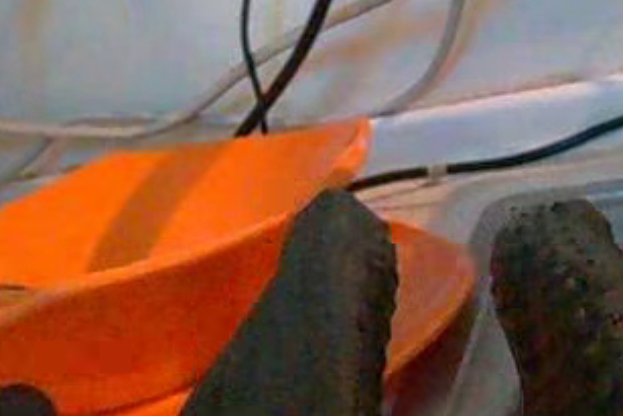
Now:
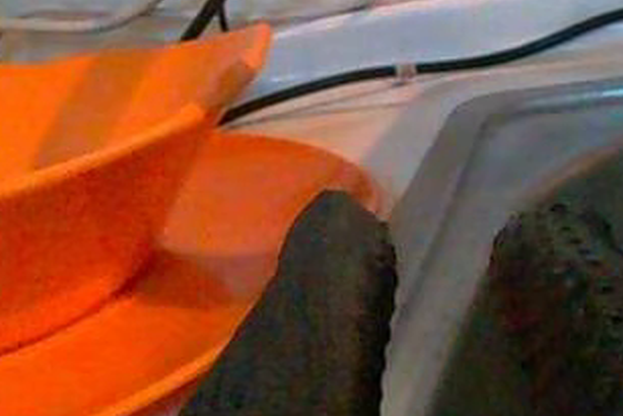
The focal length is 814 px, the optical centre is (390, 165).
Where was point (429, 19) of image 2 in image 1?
[456, 123]
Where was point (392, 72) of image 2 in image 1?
[424, 172]
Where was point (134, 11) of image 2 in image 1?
[179, 118]
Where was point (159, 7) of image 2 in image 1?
[203, 114]
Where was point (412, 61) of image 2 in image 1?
[443, 162]
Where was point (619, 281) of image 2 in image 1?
on the gripper
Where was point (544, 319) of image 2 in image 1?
on the gripper
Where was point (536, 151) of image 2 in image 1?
hidden
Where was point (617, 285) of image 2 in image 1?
on the gripper
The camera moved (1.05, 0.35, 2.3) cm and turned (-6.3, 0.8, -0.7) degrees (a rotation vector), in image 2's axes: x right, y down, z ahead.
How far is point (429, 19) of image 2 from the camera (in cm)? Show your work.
In image 1: (456, 123)
Lens distortion: small
Without the rotation = (456, 123) rotated by (6.3, -0.8, 0.7) degrees = (446, 33)
Parallax in x = 446 - 429 = 17 px
Pixels from centre = 446 - 390 = 56 px
Depth = (focal length * move right - pixels from centre * move ahead) / parallax = (814 * 1.05 - 56 * 2.3) / 17 = (854.7 - 128.8) / 17 = 725.9 / 17 = 42.7 cm
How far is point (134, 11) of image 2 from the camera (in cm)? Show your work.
In image 1: (179, 118)
Lens distortion: small
Without the rotation = (179, 118) rotated by (6.3, -0.8, 0.7) degrees = (165, 24)
Parallax in x = 165 - 134 = 31 px
Pixels from centre = 165 - 390 = -225 px
Depth = (focal length * move right - pixels from centre * move ahead) / parallax = (814 * 1.05 - (-225) * 2.3) / 31 = (854.7 - (-517.5)) / 31 = 1372.2 / 31 = 44.3 cm
